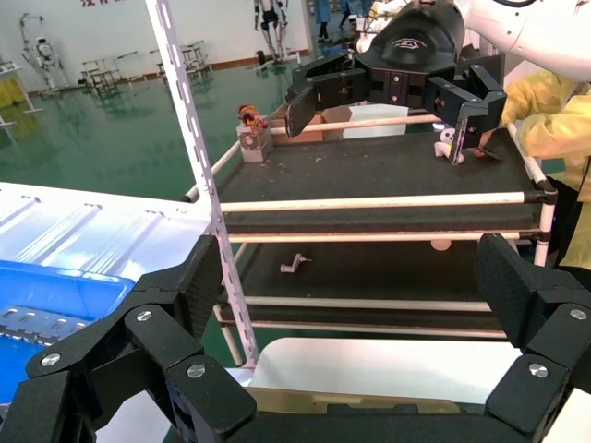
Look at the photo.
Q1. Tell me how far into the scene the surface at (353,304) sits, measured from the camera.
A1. Approximately 138 cm.

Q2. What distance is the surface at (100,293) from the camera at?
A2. 47 cm from the camera.

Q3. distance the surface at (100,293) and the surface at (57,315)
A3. 7 cm or so.

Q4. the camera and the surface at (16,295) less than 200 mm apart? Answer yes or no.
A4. no

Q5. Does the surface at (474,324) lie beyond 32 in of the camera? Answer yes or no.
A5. yes

